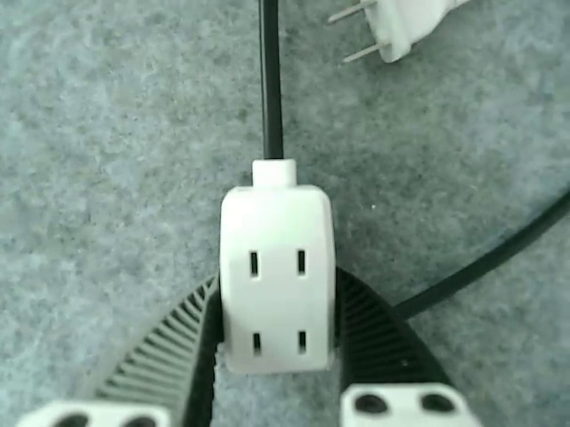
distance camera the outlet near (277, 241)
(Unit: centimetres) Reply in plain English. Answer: In this image, the depth of the outlet near (277, 241) is roughly 9.1 centimetres.
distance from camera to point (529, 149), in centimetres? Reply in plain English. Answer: Measured from the camera, point (529, 149) is 13.5 centimetres away.
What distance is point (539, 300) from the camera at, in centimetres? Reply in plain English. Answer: From the lens, point (539, 300) is about 13.6 centimetres away.
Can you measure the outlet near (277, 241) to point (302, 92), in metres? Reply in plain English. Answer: Taking depth into account, the outlet near (277, 241) and point (302, 92) are 0.060 metres apart.
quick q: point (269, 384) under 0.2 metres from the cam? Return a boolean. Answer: true
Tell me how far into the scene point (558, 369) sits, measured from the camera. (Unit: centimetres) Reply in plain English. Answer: In this image, the depth of point (558, 369) is roughly 14.2 centimetres.
